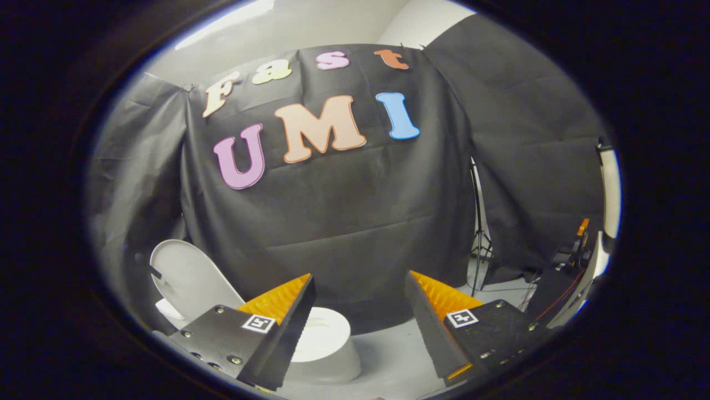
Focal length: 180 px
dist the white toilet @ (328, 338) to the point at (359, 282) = 40 centimeters
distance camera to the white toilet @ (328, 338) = 40 centimeters
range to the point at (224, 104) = 67 centimeters
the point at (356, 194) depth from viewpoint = 78 centimeters
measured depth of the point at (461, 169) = 83 centimeters
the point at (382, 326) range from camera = 81 centimeters
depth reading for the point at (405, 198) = 78 centimeters
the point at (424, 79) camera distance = 77 centimeters
